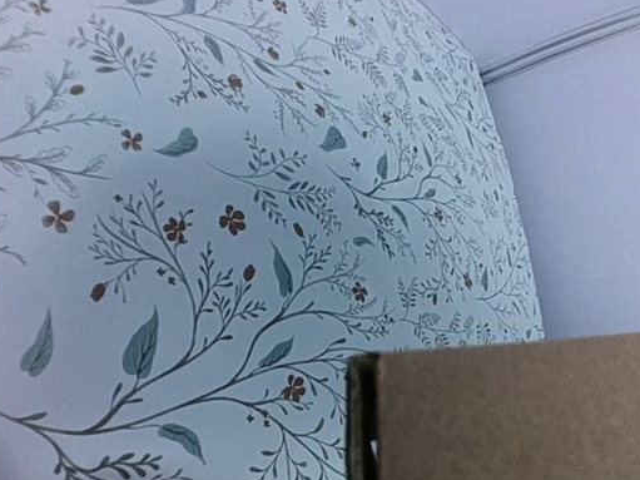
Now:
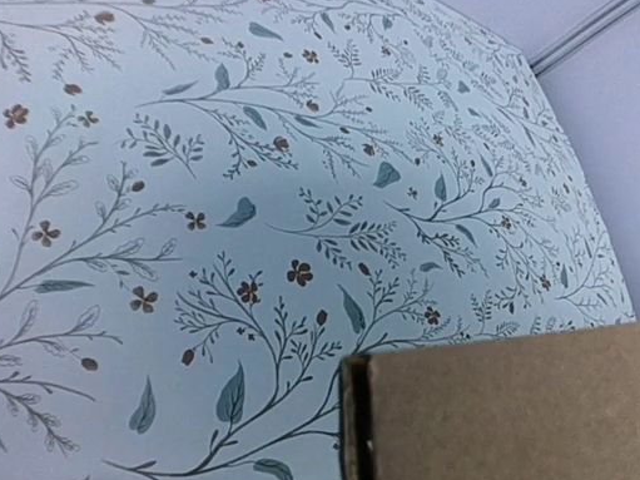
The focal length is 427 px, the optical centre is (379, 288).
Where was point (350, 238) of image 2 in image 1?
[288, 195]
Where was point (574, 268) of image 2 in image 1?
[494, 273]
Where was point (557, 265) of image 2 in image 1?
[480, 266]
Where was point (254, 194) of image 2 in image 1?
[199, 127]
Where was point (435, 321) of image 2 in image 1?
[361, 298]
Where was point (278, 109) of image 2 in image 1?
[239, 48]
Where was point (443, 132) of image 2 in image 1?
[393, 113]
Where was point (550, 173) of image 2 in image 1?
[483, 177]
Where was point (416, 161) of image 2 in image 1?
[363, 133]
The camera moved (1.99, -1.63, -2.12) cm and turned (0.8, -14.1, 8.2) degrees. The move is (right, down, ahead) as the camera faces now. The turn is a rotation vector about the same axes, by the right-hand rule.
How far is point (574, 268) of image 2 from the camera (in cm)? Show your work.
Same point in image 1: (494, 273)
Lens distortion: too large to triangulate
Depth ≈ 47.9 cm
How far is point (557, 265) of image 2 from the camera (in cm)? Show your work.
Same point in image 1: (480, 266)
Lens distortion: too large to triangulate
Depth ≈ 45.4 cm
